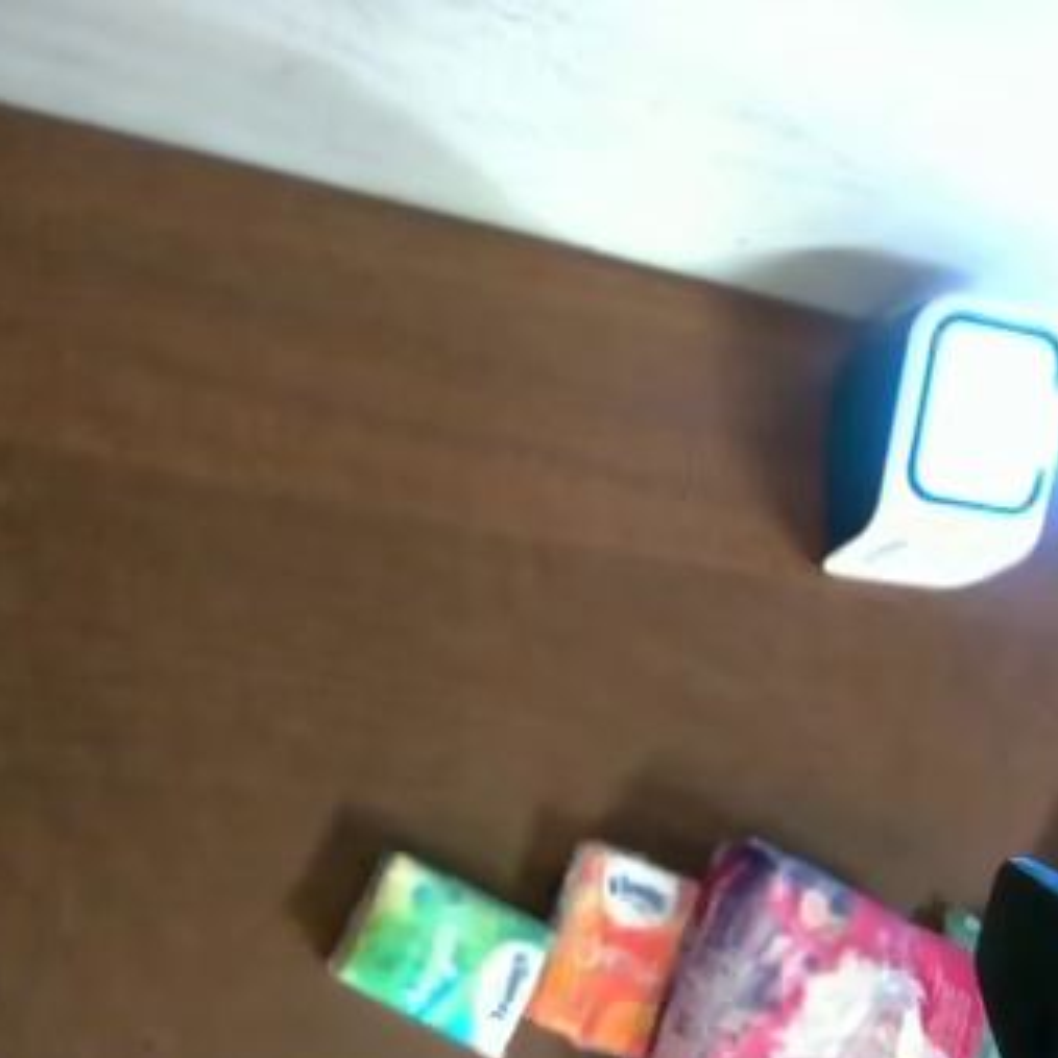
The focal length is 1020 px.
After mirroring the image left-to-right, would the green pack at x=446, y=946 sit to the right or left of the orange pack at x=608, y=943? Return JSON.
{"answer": "right"}
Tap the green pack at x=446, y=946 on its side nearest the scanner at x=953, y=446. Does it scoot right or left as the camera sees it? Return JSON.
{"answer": "left"}
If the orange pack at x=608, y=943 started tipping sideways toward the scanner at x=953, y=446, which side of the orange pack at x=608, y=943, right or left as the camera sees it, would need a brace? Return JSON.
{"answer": "right"}
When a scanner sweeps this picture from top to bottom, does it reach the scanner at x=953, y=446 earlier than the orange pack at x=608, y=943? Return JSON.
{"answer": "yes"}
